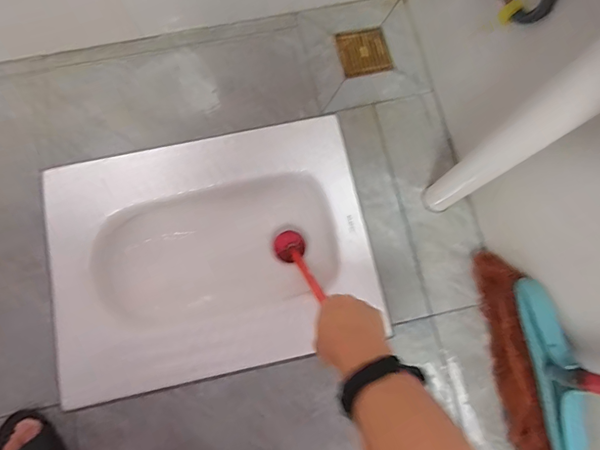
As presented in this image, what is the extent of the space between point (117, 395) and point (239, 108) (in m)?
0.537

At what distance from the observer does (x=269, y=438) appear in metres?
0.626

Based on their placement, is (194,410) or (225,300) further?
(225,300)

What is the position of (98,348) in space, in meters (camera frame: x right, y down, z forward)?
(-0.333, 0.204, 0.658)

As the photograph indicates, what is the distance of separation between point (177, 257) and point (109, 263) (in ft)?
0.376

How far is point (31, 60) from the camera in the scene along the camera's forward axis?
758 mm

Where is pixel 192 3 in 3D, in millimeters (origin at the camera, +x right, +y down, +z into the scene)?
(-226, -470, 820)

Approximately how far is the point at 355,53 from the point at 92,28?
547mm

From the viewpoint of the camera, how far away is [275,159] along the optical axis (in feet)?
2.358

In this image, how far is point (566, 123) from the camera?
350 millimetres

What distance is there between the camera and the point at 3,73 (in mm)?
744

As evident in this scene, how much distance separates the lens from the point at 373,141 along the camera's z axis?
735 mm

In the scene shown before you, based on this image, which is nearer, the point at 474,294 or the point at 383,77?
the point at 474,294

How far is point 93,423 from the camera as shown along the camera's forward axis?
62.8 cm

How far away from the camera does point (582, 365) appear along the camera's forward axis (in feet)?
1.555

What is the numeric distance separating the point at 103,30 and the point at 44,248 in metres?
0.469

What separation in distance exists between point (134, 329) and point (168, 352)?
0.070 metres

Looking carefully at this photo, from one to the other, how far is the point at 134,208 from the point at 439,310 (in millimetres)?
571

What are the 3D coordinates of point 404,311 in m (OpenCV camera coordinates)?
(0.182, 0.149, 0.672)

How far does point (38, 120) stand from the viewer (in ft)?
2.460
